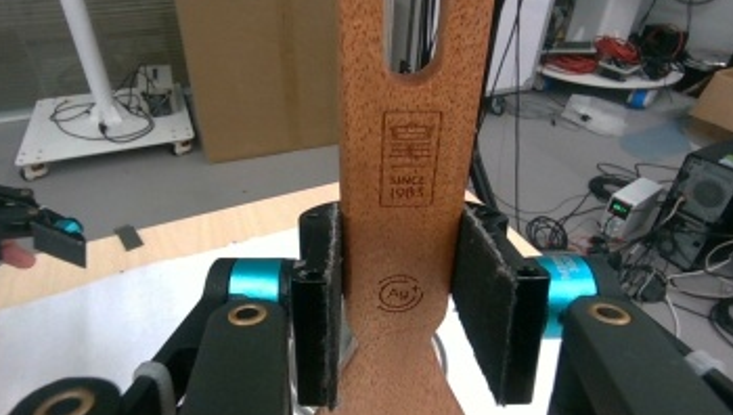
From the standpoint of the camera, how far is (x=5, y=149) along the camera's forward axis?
6.311ft

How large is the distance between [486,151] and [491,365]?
2120mm

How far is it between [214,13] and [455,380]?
158.4 cm

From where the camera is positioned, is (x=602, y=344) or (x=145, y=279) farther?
(x=145, y=279)

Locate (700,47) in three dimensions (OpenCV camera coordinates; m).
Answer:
(2.032, -0.973, 2.855)

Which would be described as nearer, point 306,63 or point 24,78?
point 306,63

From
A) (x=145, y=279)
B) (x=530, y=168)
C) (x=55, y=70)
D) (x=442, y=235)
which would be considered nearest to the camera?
(x=442, y=235)

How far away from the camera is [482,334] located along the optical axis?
85 millimetres

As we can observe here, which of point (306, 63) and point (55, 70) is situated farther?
point (55, 70)

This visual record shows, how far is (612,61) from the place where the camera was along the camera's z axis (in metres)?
2.553

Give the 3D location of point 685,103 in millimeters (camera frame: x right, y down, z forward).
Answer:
(1798, -582, 2627)

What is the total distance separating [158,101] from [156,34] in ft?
1.375

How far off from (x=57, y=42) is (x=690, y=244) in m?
2.678

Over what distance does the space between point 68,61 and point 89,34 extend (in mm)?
516

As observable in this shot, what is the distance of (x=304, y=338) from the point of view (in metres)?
0.074

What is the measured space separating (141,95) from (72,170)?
1.482 feet

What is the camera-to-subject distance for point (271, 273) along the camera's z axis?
0.267 feet

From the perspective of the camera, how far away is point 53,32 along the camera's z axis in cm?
205.9

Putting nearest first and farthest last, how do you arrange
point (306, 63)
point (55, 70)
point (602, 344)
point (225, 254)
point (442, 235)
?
point (602, 344) → point (442, 235) → point (225, 254) → point (306, 63) → point (55, 70)

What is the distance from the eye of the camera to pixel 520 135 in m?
2.255

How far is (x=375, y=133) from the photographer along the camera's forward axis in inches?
3.30

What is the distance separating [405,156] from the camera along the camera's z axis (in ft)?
0.283

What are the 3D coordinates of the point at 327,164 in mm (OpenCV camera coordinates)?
(-162, -178, 1913)
